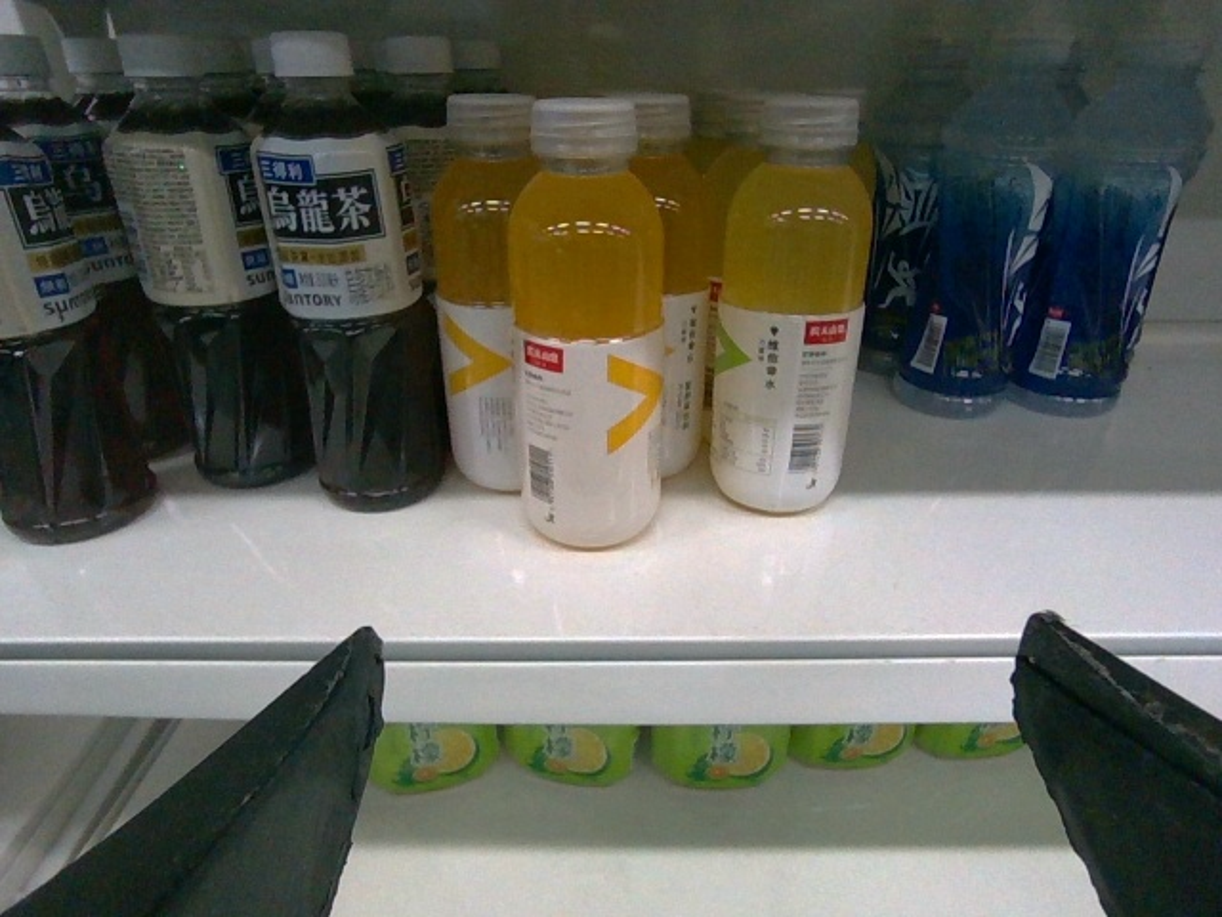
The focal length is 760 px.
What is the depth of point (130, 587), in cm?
32.7
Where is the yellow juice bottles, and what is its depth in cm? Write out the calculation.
Pixel: (587, 323)
Opposite edges: (586, 98), (586, 549)
Size in pixels = 549 − 98 = 451 px
Real size ≈ 18.2 cm
Distance from the camera = focal length × real size ÷ size in pixels = 760 × 18.2 ÷ 451 = 30.7 cm
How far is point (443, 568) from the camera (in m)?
0.34
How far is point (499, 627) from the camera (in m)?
0.31
